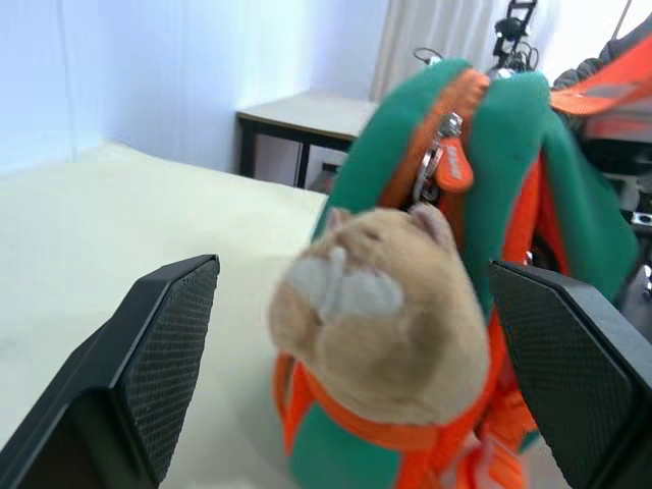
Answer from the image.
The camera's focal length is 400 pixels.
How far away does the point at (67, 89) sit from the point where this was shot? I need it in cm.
58.6 centimeters
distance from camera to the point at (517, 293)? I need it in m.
0.091 meters
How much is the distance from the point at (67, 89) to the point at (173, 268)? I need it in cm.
65.0 centimeters
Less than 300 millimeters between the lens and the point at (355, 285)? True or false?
true
